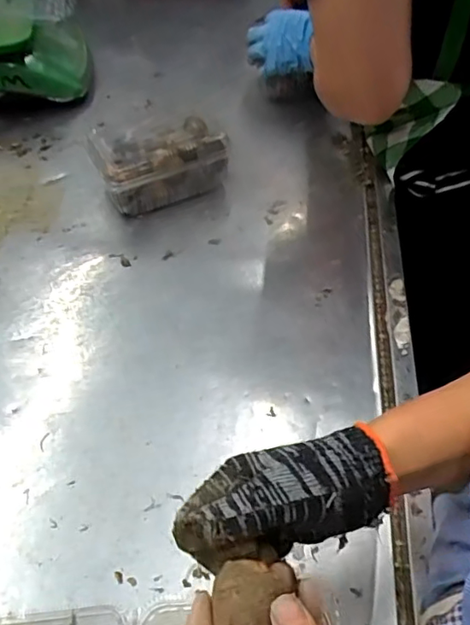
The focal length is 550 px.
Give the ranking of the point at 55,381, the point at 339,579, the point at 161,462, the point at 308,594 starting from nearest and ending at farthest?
1. the point at 308,594
2. the point at 339,579
3. the point at 161,462
4. the point at 55,381

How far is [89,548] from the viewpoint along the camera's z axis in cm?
42.1

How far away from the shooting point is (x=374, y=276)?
2.044 feet

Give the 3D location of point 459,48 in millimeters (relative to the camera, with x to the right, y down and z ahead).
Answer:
(209, -245, 556)

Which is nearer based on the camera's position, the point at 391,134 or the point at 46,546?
the point at 46,546

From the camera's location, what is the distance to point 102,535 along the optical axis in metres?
0.43

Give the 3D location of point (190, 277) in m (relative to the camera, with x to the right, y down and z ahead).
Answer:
(-0.050, -0.039, 0.627)

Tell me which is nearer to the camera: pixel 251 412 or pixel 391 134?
pixel 251 412

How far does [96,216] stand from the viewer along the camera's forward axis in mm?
707

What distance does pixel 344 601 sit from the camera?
394 mm

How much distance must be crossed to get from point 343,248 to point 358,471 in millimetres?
405

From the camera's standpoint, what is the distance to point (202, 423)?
0.50 m

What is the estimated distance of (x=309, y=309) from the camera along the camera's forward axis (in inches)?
23.16

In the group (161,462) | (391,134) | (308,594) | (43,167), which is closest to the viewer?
(308,594)

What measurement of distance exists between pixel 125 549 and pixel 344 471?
0.22 metres

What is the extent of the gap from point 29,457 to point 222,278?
28.4cm

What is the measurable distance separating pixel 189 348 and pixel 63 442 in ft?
0.52

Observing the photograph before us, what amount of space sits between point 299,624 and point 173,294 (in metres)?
0.42

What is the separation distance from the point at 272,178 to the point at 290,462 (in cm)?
52.7

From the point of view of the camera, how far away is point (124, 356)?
553 millimetres

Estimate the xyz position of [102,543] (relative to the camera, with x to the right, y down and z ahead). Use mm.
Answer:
(-106, 187, 424)

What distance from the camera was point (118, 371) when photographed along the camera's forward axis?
0.54m

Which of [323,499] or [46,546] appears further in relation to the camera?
[46,546]
